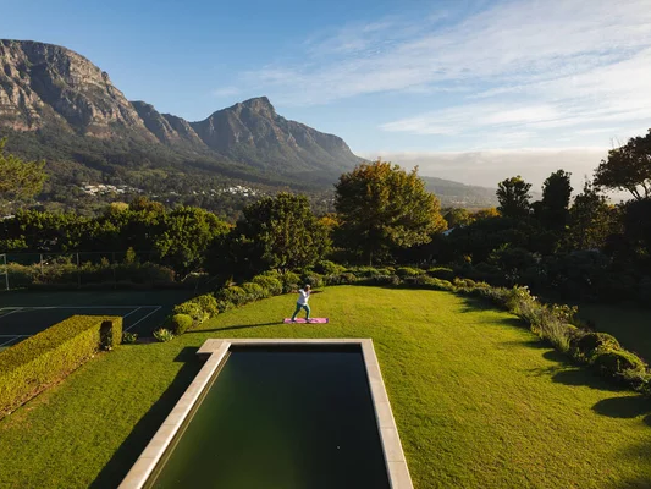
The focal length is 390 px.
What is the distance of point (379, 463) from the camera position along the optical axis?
256 inches

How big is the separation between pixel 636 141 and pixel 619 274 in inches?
538

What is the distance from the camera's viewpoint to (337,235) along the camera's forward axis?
28.1m

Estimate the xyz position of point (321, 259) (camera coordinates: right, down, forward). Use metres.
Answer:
(-0.23, 0.93, 23.43)

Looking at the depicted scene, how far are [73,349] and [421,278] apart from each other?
15864 mm

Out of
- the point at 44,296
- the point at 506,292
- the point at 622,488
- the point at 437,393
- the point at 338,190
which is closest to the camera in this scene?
the point at 622,488

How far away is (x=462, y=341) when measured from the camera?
40.2 ft

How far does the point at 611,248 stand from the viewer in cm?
2280

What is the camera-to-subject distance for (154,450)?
6.54 meters

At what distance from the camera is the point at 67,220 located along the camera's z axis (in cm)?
3411

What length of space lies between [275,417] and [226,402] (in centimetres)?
137

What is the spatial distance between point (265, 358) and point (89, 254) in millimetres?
20006

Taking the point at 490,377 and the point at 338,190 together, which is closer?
the point at 490,377

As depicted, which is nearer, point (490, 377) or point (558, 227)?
point (490, 377)

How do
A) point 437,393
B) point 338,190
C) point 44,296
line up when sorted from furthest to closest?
1. point 338,190
2. point 44,296
3. point 437,393

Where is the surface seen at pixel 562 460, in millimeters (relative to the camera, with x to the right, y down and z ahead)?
(3920, 3574, 6600)

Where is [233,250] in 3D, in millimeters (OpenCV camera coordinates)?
(-4787, 293, 20150)

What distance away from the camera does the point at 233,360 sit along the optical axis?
1106cm

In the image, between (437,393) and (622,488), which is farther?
(437,393)

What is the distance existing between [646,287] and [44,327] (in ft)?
83.0

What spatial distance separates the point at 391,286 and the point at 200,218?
67.0ft

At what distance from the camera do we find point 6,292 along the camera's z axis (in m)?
22.1

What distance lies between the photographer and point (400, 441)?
22.5 feet
